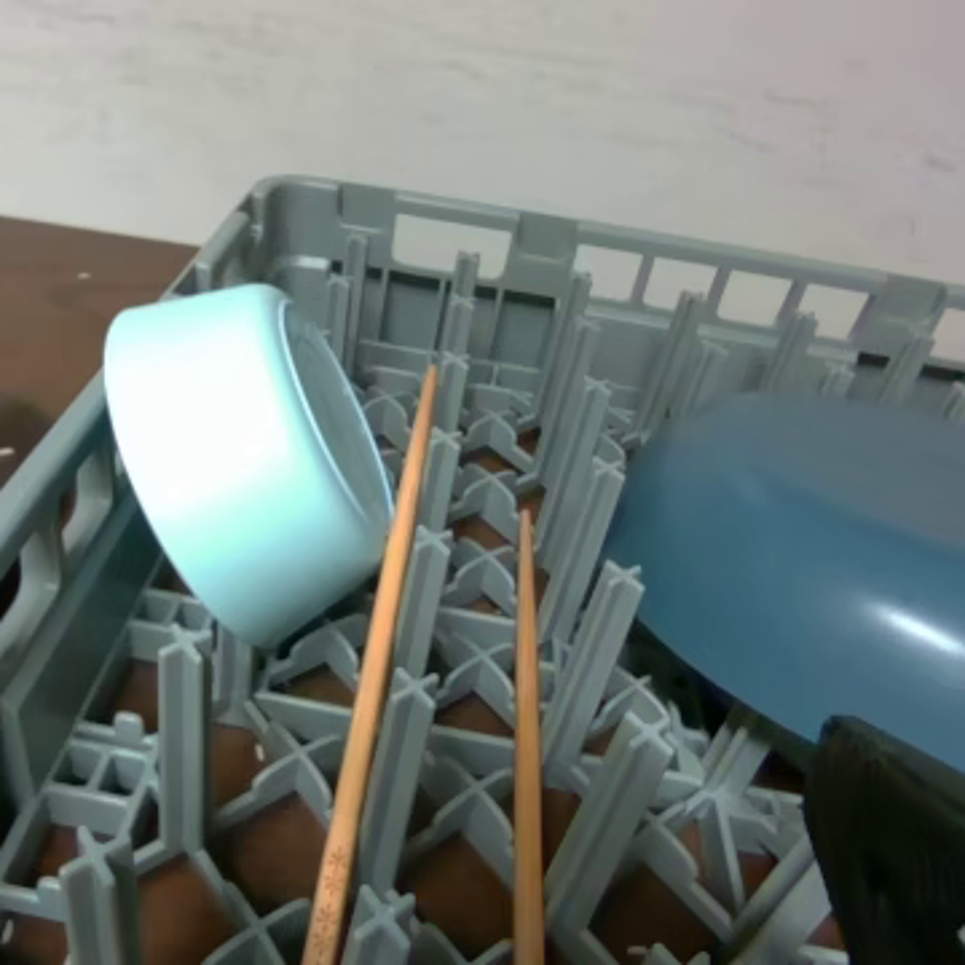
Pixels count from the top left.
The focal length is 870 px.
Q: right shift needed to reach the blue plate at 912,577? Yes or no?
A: yes
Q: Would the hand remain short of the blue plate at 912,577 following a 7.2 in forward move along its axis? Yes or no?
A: no
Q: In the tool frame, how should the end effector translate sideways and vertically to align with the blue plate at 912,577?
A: right 5.5 in, down 1.7 in
